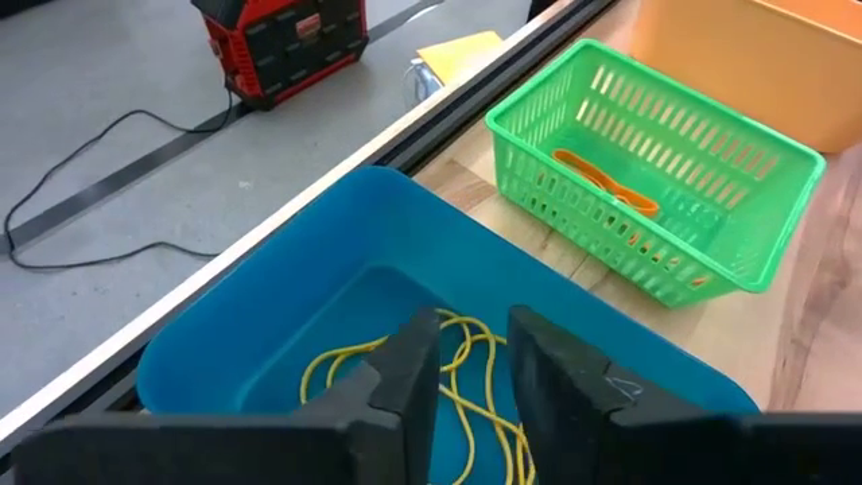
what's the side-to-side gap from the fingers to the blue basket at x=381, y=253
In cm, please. Left: 3.9cm.
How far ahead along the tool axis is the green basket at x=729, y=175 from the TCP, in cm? Roughly 16.5cm.
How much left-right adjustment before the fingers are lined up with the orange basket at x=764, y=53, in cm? Right: 20.8cm.
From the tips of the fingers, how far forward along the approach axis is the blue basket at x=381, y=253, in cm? Roughly 12.0cm.
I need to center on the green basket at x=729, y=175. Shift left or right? Right.
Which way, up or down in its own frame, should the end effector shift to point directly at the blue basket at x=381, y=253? Down.
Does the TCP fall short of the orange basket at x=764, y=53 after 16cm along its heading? Yes.
